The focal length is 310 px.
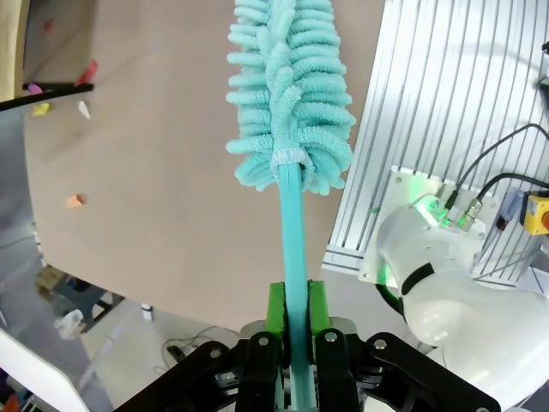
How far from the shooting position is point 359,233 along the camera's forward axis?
0.583 meters

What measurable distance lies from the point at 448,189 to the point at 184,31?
1.654ft

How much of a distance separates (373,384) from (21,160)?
2318 mm

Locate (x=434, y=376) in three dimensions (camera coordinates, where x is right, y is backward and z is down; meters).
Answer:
(0.049, -0.078, 0.051)

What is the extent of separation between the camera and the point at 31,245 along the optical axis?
73.63 inches

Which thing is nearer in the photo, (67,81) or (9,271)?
(67,81)

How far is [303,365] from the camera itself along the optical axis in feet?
0.397

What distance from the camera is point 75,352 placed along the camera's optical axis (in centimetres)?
239.5

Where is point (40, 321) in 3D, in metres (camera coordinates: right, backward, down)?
(-2.330, -2.313, 1.093)

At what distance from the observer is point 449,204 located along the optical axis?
0.480 metres

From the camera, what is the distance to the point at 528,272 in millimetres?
552

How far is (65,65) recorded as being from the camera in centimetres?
39.0

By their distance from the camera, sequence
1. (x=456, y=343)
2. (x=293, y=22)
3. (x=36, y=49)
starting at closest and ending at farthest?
1. (x=293, y=22)
2. (x=456, y=343)
3. (x=36, y=49)

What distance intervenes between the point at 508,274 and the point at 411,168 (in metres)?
0.364

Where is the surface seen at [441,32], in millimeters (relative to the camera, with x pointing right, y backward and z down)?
(281, -415, -304)

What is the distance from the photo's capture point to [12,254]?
1958 mm

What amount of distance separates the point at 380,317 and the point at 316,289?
1.495 metres

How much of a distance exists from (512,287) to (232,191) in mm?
671

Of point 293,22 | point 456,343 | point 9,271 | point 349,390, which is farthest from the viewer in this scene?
point 9,271

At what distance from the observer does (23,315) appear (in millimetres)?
2237

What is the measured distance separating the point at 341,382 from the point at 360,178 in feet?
1.622

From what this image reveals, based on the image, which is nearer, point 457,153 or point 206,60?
point 206,60

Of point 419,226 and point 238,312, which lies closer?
point 419,226
